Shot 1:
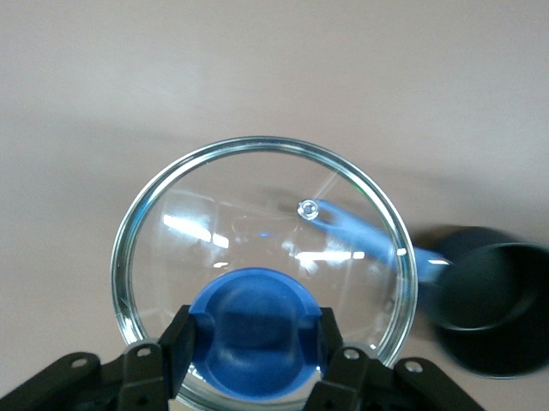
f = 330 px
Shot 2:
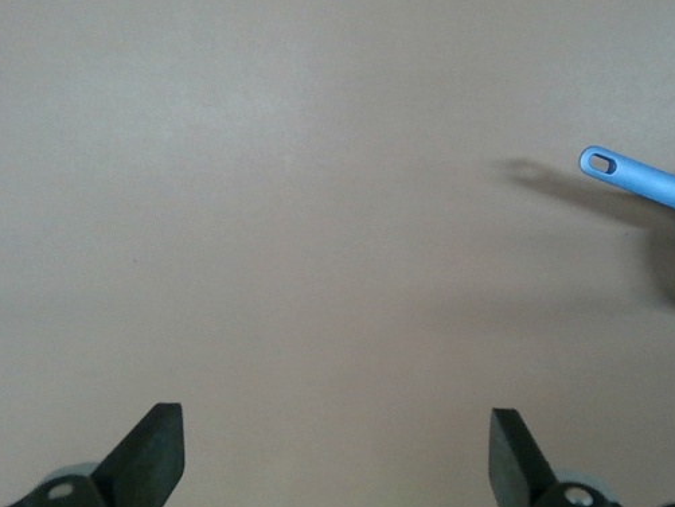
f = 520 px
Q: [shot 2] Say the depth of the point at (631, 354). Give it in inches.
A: The distance between the lens and the point at (631, 354) is 24.5 in.
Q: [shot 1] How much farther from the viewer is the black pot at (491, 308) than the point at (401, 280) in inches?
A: Measured from the camera, the black pot at (491, 308) sits behind the point at (401, 280) by 9.6 in.
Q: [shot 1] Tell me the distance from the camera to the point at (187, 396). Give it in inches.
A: The estimated depth of the point at (187, 396) from the camera is 8.0 in.
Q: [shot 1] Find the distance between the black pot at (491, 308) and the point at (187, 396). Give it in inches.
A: A straight line from the black pot at (491, 308) to the point at (187, 396) would be 16.7 in long.
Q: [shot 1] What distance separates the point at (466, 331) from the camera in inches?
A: The depth of the point at (466, 331) is 17.9 in.
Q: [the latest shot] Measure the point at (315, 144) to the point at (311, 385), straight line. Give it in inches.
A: Going straight from the point at (315, 144) to the point at (311, 385) covers 11.7 in.
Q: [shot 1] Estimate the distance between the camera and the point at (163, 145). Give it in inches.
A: The camera is separated from the point at (163, 145) by 17.9 in.
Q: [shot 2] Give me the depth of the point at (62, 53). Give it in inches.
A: The point at (62, 53) appears at a camera distance of 24.3 in.
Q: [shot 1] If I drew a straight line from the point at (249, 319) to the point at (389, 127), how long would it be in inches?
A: The point at (249, 319) and the point at (389, 127) are 13.7 in apart.
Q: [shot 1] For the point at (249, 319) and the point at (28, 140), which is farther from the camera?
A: Of the pair the point at (249, 319) and the point at (28, 140), the one farther out is the point at (28, 140).
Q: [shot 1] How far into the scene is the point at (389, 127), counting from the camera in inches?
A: The photo places the point at (389, 127) at a depth of 16.6 in.
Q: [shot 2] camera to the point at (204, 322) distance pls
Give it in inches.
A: The distance from the camera to the point at (204, 322) comes out to 25.9 in.
